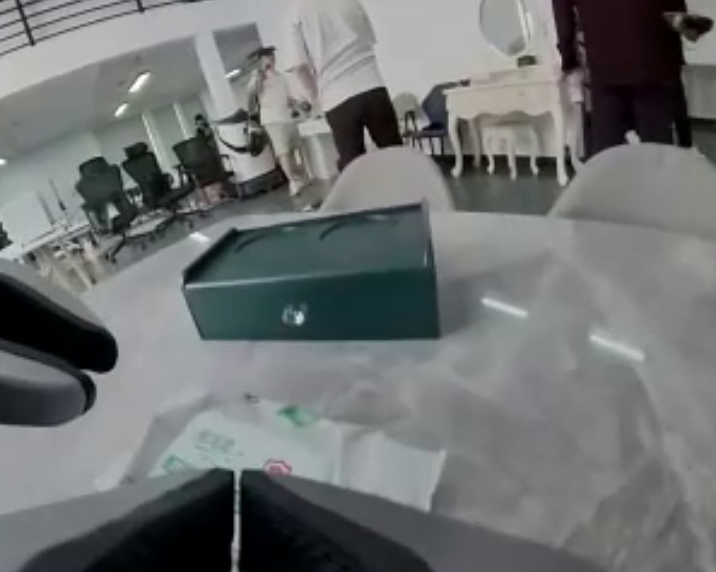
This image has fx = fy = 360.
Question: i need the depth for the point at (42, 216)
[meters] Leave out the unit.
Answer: 1.584

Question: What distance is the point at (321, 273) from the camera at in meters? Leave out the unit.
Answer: 0.318

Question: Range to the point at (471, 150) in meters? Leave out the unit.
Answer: 3.597

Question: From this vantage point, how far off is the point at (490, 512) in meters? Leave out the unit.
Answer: 0.194

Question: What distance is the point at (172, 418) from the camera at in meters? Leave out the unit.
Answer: 0.228

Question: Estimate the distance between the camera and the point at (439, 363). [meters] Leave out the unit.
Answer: 0.308

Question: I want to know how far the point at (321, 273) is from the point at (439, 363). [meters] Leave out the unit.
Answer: 0.124

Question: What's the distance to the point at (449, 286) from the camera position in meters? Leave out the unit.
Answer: 0.409

